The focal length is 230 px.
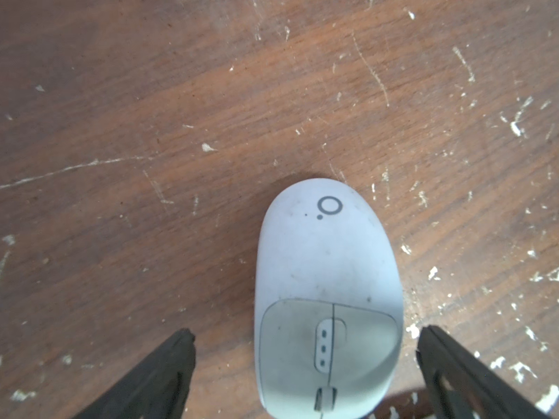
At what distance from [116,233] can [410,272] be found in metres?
0.153

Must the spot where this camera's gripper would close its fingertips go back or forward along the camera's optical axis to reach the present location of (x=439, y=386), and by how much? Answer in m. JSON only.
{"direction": "back", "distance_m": 0.022}

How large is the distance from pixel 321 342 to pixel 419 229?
0.081m

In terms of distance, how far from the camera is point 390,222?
0.125 metres

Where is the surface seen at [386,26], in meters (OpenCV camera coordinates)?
(0.060, -0.095, 0.123)

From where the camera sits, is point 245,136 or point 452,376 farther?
point 245,136

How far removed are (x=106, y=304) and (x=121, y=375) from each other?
0.034m

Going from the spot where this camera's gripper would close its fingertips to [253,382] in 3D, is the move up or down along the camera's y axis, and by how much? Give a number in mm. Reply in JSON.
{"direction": "down", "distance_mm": 35}

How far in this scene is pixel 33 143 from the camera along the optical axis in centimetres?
12.2

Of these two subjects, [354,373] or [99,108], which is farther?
[99,108]

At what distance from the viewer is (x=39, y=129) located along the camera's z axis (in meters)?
0.122

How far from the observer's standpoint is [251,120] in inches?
4.85

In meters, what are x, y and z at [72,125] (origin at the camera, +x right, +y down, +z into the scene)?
(-0.098, -0.038, 0.122)

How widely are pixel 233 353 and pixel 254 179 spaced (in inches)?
3.31

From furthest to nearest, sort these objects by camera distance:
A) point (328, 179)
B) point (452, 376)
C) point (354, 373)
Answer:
1. point (328, 179)
2. point (354, 373)
3. point (452, 376)

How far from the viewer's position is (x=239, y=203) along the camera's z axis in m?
0.124

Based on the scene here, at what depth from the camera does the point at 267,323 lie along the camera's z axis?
0.300ft

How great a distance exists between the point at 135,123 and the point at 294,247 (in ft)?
0.321

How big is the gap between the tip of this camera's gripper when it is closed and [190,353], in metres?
0.050

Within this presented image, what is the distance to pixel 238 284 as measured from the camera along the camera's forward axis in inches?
4.88

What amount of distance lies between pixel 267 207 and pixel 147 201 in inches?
2.31

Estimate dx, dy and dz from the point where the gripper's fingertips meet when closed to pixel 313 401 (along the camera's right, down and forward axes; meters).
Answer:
(0.004, 0.022, -0.002)

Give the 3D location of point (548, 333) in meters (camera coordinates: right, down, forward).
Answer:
(0.161, 0.070, 0.127)

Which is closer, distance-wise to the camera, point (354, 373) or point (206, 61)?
point (354, 373)

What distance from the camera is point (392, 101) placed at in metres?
0.124

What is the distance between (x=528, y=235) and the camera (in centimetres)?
12.6

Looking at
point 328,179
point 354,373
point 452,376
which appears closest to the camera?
point 452,376
